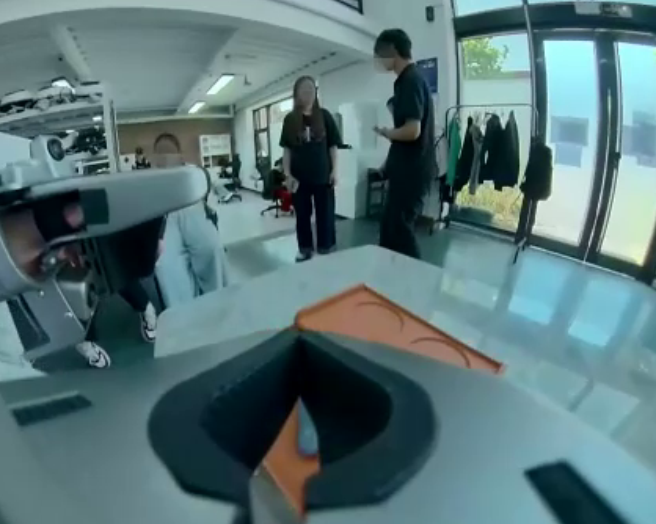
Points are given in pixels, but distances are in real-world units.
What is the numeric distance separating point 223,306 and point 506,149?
8.943 ft

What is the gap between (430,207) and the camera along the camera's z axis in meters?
2.86

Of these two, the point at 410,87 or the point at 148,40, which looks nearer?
the point at 410,87

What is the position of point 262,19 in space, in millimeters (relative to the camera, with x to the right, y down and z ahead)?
(-601, -2336, 1511)

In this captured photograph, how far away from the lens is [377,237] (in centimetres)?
267.4

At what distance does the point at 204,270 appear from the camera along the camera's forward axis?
1282mm

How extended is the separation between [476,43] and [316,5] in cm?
192.0

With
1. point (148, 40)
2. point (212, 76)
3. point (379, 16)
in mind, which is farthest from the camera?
point (212, 76)

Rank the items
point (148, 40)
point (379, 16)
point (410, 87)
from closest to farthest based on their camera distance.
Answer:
point (410, 87) < point (148, 40) < point (379, 16)

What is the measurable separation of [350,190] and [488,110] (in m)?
1.96

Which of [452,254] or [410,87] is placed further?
[452,254]

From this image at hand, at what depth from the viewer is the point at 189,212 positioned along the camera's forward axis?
1.30 meters

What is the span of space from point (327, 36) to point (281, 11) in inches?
24.42

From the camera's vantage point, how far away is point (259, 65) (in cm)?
302.3

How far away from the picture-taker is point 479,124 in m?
2.05

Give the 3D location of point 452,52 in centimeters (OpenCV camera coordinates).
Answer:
(153.9, -234.3, 194.1)

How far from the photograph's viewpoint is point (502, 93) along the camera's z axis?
6.274 feet

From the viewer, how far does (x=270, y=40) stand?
220.9cm

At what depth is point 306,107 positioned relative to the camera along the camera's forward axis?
1627 millimetres

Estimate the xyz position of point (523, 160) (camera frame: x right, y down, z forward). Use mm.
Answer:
(2189, -1007, 2072)

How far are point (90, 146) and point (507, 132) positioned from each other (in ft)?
12.33

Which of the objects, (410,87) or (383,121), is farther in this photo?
(383,121)

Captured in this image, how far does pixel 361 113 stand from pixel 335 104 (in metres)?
0.93
